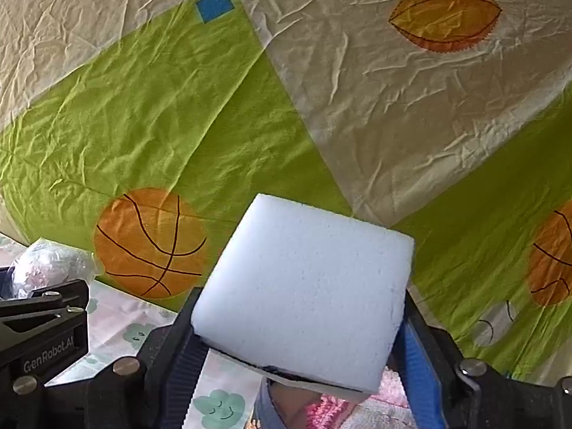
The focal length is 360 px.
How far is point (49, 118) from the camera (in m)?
0.39
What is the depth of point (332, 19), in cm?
38.8
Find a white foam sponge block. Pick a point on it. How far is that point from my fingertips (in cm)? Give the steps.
Where the fingertips would meet: at (300, 301), depth ≈ 12.9 cm
White foam sponge block: at (304, 291), depth ≈ 10.1 cm
Forward = object depth - fingertip depth = 10.1 - 12.9 = -2.8 cm
Right of the fingertips ≈ 0.1 cm
Down from the fingertips ≈ -1.1 cm
Total distance = √(forward² + right² + down²) = √((-2.8)² + 0.1² + (-1.1)²) = 3.0 cm
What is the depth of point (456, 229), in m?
0.43
